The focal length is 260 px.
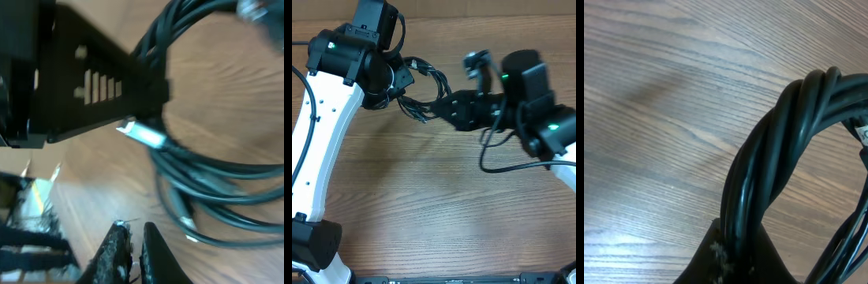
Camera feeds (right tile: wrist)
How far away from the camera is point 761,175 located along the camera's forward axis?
7.9cm

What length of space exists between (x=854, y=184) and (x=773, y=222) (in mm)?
149

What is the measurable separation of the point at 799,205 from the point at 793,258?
9.3 cm

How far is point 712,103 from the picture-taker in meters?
0.331

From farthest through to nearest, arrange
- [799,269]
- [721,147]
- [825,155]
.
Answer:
1. [799,269]
2. [825,155]
3. [721,147]

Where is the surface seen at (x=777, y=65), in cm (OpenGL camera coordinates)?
(6.9, 10.2, -34.0)

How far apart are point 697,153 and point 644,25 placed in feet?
0.535

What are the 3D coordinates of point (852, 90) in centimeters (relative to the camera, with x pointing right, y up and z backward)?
(4.4, 1.8, -8.7)

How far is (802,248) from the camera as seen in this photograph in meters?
0.409

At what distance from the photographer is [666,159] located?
33.1 centimetres

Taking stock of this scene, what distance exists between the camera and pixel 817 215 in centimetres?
40.3

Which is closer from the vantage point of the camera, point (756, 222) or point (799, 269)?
point (756, 222)

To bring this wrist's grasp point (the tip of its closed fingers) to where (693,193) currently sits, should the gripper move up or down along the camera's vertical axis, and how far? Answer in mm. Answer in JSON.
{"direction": "down", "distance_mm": 36}

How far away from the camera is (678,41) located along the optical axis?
30.7 cm

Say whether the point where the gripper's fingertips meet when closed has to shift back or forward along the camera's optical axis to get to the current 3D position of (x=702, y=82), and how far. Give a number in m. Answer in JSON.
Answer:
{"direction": "forward", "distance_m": 0.228}

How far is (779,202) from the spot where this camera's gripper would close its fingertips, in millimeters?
302

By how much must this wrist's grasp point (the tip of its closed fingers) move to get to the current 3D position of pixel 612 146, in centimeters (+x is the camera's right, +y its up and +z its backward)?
(-14.1, 2.9, -21.9)

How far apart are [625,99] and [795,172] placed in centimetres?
25.2

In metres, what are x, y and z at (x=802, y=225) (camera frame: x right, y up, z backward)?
(0.123, -0.133, -0.400)

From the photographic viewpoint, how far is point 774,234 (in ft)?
1.283

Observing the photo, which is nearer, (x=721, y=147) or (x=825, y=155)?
(x=721, y=147)

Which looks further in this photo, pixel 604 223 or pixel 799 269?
pixel 799 269

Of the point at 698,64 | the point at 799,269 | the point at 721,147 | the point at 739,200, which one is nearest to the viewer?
the point at 739,200

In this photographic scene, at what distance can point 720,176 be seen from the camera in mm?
352

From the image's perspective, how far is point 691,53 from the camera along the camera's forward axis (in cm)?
31.3

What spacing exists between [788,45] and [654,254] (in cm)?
33.5

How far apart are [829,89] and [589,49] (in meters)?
0.290
